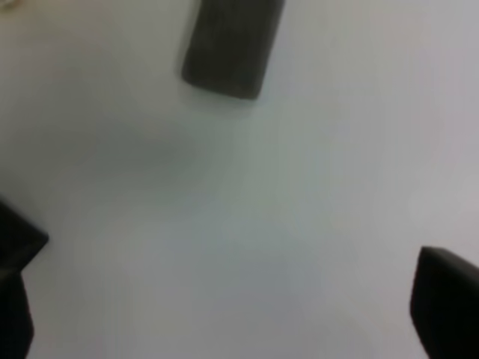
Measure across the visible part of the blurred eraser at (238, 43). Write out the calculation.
True size ≈ 5.3 cm
Endpoints: (194, 31), (270, 52)
Size in the image = √((270 - 194)² + (52 - 31)²) = 79 px
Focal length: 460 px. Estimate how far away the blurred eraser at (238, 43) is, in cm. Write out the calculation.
Depth = focal length × true size / size in the image = 460 × 5.3 / 79 = 30.9 cm
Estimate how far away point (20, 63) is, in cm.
33.4
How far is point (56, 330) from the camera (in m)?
0.344
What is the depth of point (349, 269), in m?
0.327
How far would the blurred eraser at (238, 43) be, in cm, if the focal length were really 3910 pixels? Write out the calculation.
Depth = focal length × true size / size in the image = 3910 × 5.3 / 79 = 262.3 cm
